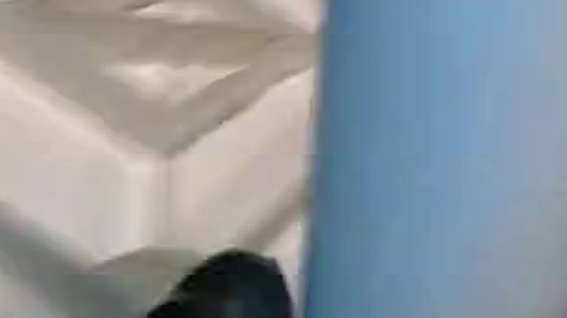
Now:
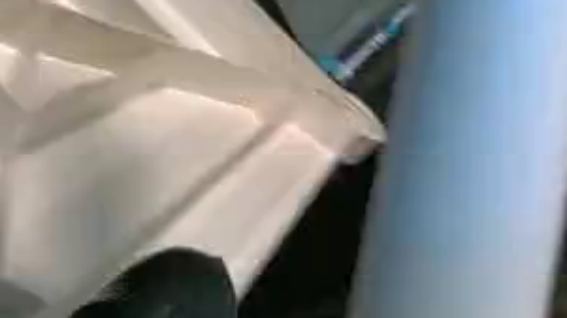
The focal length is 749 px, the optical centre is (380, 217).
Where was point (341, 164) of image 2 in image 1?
hidden
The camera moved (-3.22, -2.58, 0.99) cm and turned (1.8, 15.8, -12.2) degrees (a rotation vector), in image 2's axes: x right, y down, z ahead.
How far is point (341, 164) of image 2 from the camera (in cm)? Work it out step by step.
In image 1: hidden, so can't triangulate
Estimated depth ≈ 58.1 cm
